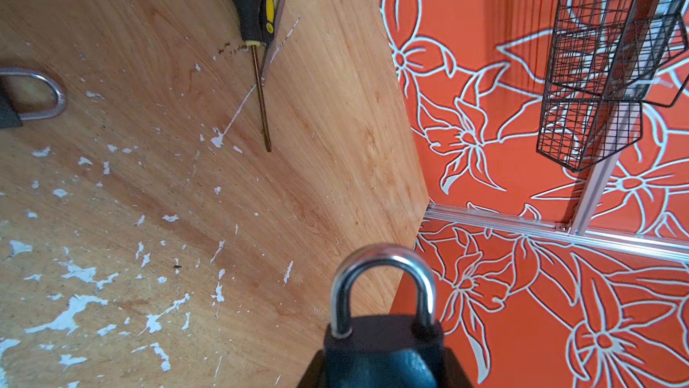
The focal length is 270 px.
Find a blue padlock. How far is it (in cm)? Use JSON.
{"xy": [384, 352], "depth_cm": 7.9}
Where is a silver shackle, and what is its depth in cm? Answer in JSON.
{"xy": [381, 253], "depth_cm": 7.5}
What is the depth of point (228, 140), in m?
0.262
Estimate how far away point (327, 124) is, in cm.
38.3
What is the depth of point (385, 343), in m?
0.082
